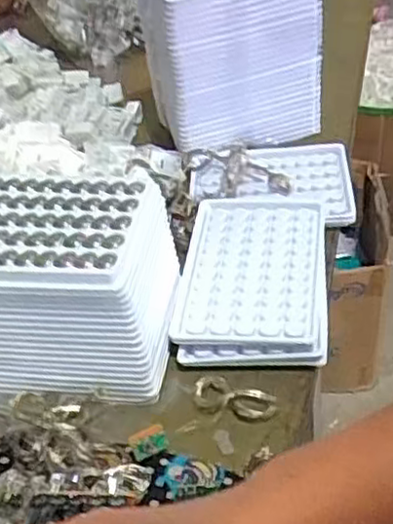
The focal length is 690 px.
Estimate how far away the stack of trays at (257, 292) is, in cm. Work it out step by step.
Edge pixels: (247, 198), (247, 366)
Actual size ≈ 11.7 cm
Size in the image = 366 − 198 = 168 px
Depth = focal length × actual size ÷ size in the image = 690 × 11.7 ÷ 168 = 48.1 cm
